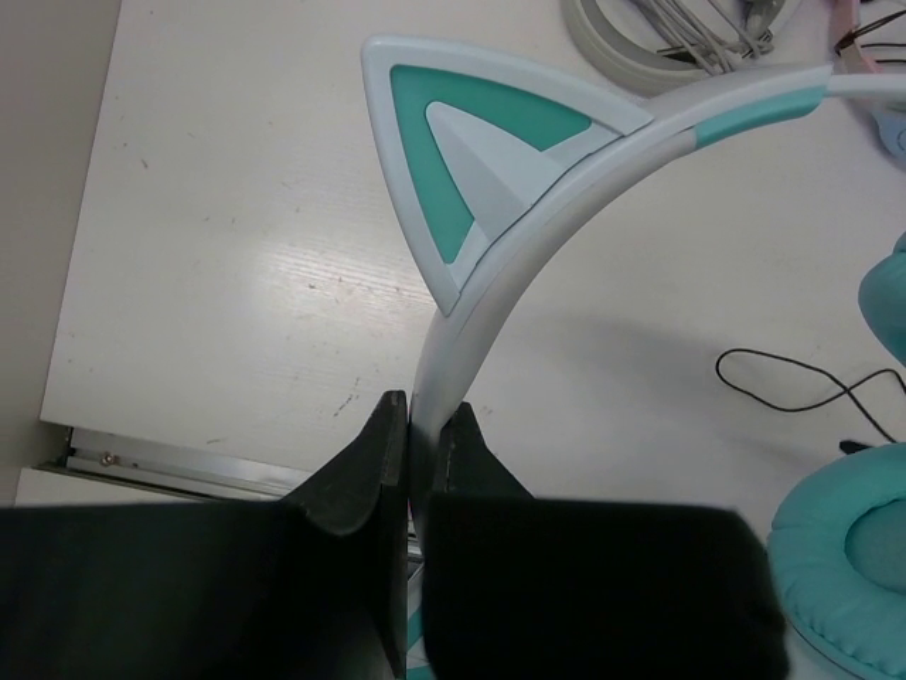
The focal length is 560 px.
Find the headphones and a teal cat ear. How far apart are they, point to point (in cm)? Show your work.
Headphones: pixel (504, 152), depth: about 10.3 cm
Teal cat ear: pixel (479, 128), depth: about 10.2 cm
Offset in the image plane: about 0.6 cm
Depth offset = 10.3 - 10.2 = 0.1 cm
Total distance = sqrt(offset in the image plane^2 + depth offset^2) = sqrt(0.6^2 + 0.1^2) = 0.6 cm
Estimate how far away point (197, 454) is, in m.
0.493
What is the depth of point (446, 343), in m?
0.116
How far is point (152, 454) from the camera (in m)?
0.497
